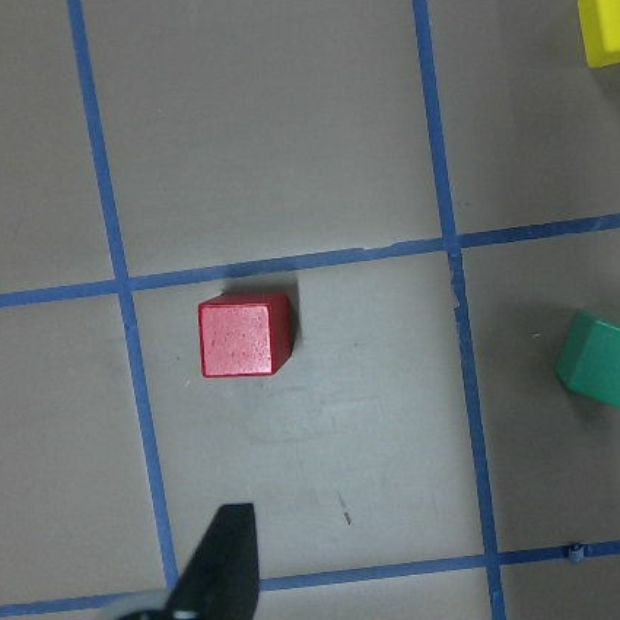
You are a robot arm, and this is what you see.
estimated width of the red block: 0.06 meters.
camera depth of the red block: 0.44 meters.
